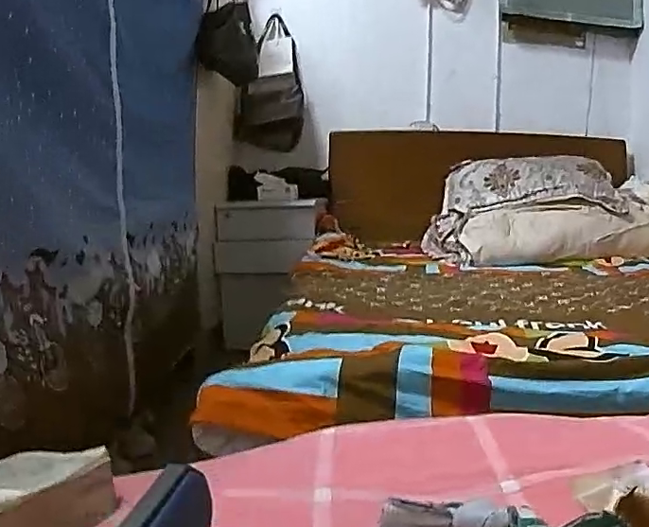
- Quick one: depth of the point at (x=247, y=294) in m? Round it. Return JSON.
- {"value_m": 2.4}
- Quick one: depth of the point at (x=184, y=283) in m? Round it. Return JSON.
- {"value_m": 1.8}
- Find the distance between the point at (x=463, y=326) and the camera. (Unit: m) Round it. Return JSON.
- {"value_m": 1.1}
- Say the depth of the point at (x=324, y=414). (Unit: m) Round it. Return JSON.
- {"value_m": 0.7}
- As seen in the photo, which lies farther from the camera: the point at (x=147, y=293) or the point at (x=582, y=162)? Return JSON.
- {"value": "point at (x=582, y=162)"}
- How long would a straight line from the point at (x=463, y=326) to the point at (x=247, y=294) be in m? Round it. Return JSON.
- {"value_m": 1.4}
